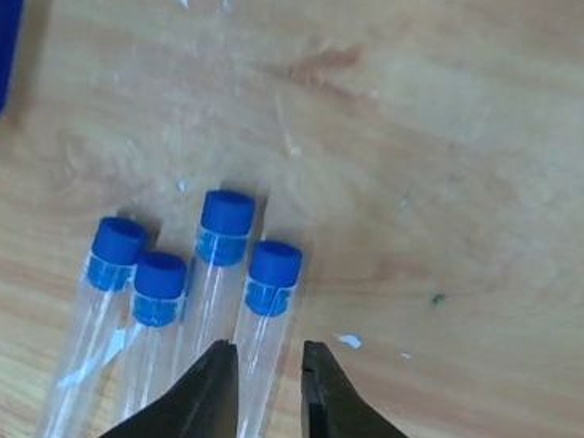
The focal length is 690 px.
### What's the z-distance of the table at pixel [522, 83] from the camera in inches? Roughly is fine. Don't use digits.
Six inches.

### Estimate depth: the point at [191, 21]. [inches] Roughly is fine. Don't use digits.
Seven inches.

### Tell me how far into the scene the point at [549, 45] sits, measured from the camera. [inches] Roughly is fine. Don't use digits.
Six inches.

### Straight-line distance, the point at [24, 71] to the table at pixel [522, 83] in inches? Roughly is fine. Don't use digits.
Five inches.

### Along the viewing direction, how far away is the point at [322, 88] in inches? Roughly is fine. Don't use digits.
Seven inches.

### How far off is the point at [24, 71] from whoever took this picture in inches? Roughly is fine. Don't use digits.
Seven inches.

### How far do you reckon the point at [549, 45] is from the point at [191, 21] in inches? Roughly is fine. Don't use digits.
Three inches.

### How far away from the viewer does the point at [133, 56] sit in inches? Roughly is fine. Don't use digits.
Seven inches.

